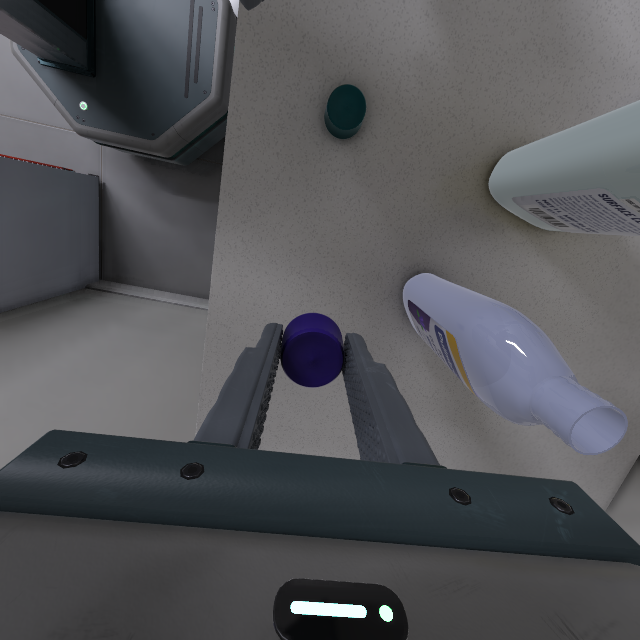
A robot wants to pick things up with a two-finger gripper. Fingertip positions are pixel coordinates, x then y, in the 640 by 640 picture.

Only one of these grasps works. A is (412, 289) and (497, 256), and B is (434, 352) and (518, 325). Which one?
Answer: B

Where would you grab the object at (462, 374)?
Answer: [[443, 372], [482, 282]]

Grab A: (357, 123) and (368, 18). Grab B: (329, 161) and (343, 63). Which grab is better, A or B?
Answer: B

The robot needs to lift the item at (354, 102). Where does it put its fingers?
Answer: [[315, 105], [371, 127]]

